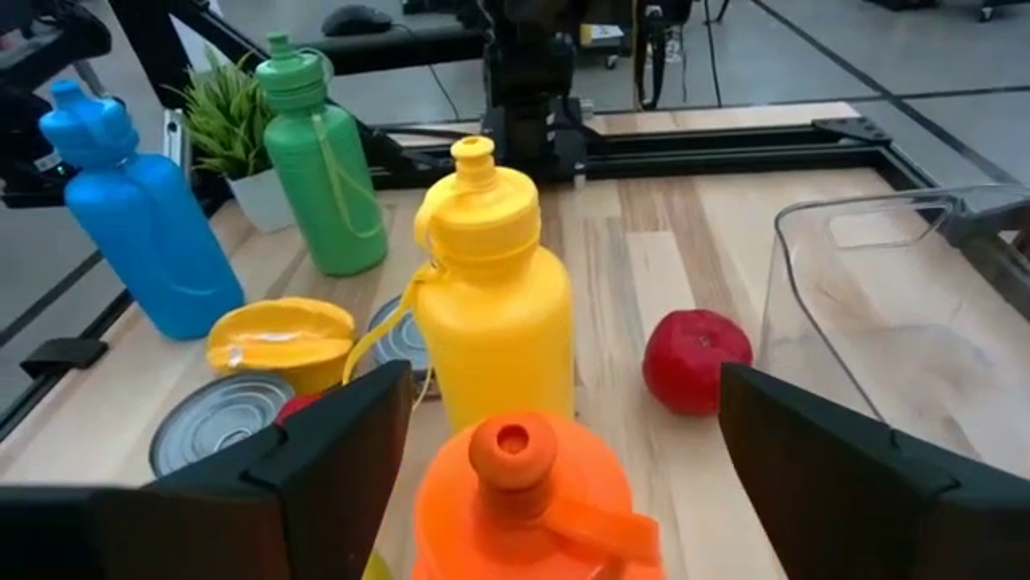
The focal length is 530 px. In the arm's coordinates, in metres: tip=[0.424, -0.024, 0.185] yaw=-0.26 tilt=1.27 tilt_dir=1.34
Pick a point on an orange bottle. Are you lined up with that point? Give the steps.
Orange bottle: pixel (523, 490)
Spot straight below the gripper: (568, 426)
Offset right in the image ≈ -0.010 m
Offset up in the image ≈ -0.022 m
Image right, in the arm's axes = (cos(yaw), sin(yaw)) = (cos(-0.26), sin(-0.26)) = (0.966, -0.257)
Image up, in the arm's axes = (-sin(yaw), cos(yaw)) = (0.257, 0.966)
Move = offset right × image right + offset up × image up = -0.010 × (0.966, -0.257) + (-0.022) × (0.257, 0.966) = (-0.015, -0.019) m
Target = tip + move = (0.424, -0.024) + (-0.015, -0.019) = (0.409, -0.043) m
Distance to move = √((-0.015)² + (-0.019)²) = 0.024 m
Lined up (within 0.02 m)? 0.024 ≥ 0.02, so no
